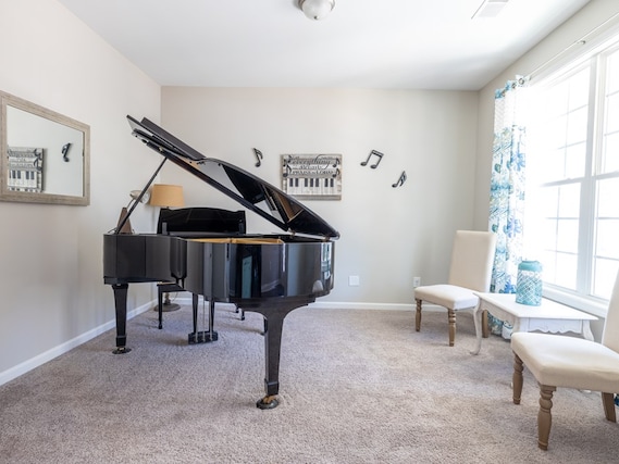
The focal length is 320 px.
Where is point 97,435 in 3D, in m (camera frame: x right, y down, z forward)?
(-1.03, 0.99, 1.58)

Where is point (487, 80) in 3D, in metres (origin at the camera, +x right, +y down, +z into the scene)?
(1.95, -1.65, 3.48)

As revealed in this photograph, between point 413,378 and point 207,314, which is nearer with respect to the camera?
point 413,378

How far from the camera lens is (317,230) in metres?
2.37

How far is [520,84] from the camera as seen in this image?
9.07ft

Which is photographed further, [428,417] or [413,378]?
[413,378]

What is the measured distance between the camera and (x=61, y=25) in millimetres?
2436

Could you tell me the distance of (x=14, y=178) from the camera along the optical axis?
2.08 metres

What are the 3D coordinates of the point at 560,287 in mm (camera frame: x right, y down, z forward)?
(1975, 436, 2497)

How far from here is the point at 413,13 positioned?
2.35 metres

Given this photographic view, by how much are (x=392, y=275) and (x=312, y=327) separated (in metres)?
1.24

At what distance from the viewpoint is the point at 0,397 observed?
1.89 m

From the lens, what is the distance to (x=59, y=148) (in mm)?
2426

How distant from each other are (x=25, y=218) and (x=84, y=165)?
67 centimetres

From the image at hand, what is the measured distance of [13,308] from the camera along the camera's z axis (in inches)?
82.8

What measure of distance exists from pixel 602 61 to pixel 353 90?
7.33 ft

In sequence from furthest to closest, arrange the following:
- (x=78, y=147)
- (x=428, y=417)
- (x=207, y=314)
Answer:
(x=207, y=314) > (x=78, y=147) > (x=428, y=417)

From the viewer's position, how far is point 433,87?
3.67 m

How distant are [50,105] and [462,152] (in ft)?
13.0

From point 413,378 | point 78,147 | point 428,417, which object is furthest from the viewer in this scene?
point 78,147

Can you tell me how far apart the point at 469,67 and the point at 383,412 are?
3.21 m

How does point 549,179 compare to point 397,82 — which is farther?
point 397,82

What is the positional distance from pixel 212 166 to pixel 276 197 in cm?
46
